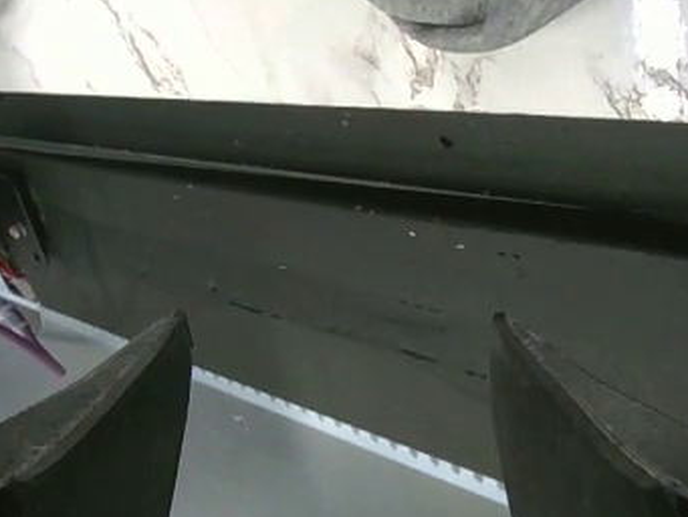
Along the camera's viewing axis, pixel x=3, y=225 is 0.50 m out.
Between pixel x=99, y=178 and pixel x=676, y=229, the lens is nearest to pixel x=676, y=229.
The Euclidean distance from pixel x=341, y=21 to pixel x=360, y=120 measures 0.05 m.
